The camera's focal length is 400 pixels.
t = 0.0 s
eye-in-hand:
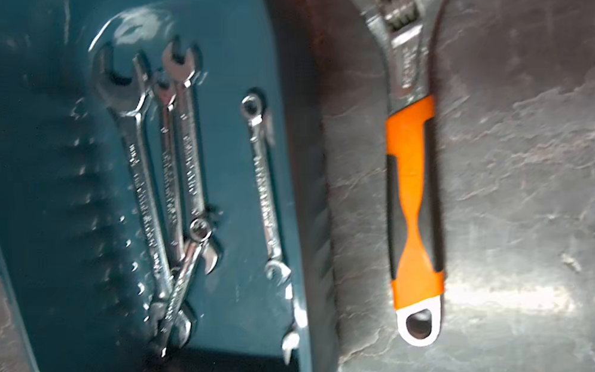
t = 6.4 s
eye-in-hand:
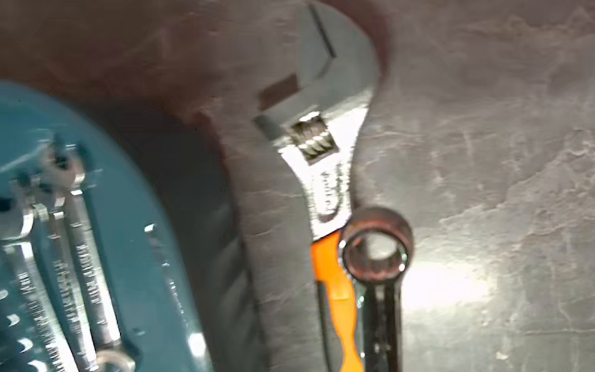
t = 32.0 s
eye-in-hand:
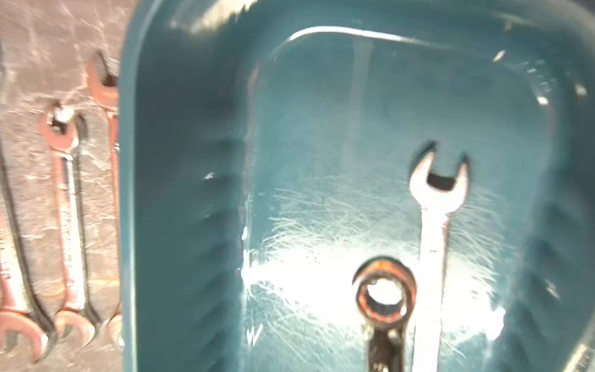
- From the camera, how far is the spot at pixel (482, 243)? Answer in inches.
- Around 6.8 inches.
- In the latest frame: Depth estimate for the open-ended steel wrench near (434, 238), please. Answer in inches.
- Around 7.1 inches.
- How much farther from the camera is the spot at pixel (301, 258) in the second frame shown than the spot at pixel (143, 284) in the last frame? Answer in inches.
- 1.2 inches.
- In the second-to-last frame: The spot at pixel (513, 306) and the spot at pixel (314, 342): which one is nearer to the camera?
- The spot at pixel (513, 306).
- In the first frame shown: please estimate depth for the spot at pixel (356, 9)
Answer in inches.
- Around 7.8 inches.
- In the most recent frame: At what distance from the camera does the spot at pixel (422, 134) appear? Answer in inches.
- Around 6.8 inches.
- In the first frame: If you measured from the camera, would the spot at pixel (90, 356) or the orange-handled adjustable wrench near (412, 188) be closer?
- The orange-handled adjustable wrench near (412, 188).
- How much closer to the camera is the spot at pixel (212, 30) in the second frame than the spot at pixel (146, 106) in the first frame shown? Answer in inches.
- 3.0 inches.
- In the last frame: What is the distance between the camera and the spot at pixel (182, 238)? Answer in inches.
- Around 7.3 inches.
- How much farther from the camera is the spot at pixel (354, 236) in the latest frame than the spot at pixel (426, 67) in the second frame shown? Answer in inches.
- 1.3 inches.
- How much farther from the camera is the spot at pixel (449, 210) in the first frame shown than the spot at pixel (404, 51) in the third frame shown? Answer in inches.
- 1.0 inches.
